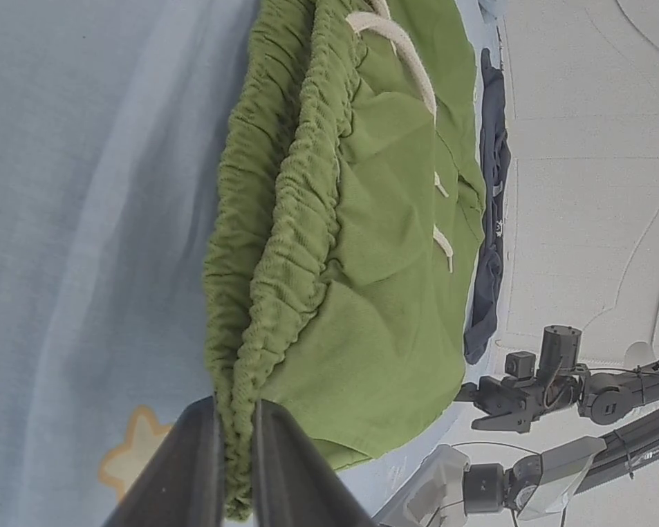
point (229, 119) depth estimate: 9.8 centimeters
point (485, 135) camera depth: 66.3 centimeters
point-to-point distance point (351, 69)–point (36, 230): 11.2 centimeters
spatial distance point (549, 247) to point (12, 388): 114.9 centimeters
